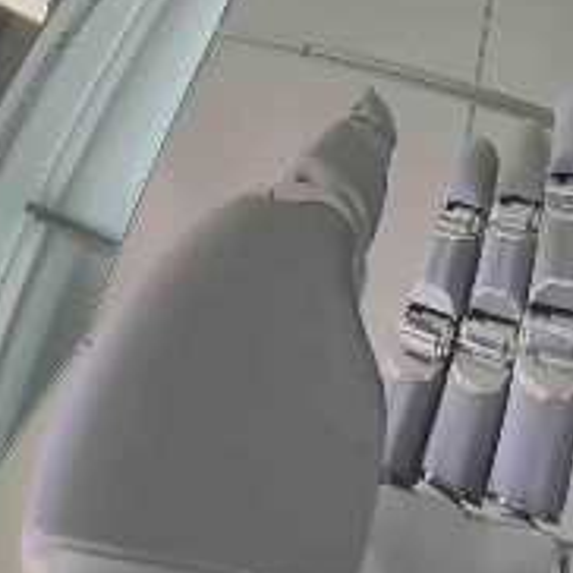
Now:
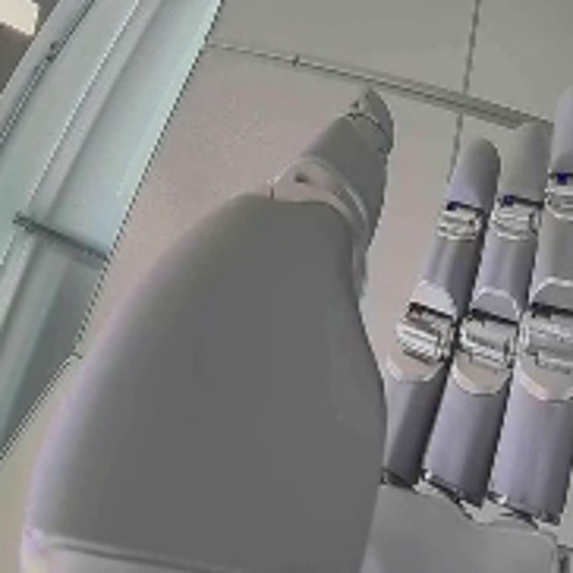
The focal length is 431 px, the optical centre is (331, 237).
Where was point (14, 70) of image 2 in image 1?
[26, 57]
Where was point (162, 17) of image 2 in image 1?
[172, 5]
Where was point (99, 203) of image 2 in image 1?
[109, 190]
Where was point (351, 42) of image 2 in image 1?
[363, 31]
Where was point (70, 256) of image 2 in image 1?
[80, 244]
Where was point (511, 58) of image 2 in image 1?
[524, 49]
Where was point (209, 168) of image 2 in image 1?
[220, 156]
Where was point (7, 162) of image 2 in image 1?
[18, 149]
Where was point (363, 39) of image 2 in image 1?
[375, 28]
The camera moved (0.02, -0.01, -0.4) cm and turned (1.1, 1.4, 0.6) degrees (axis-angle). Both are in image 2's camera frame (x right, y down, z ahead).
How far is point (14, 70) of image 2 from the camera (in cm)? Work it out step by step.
Same point in image 1: (26, 57)
Lens distortion: too large to triangulate
Estimated depth ≈ 143.1 cm
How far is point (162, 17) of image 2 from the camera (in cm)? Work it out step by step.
Same point in image 1: (172, 5)
Lens distortion: too large to triangulate
Estimated depth ≈ 203.7 cm
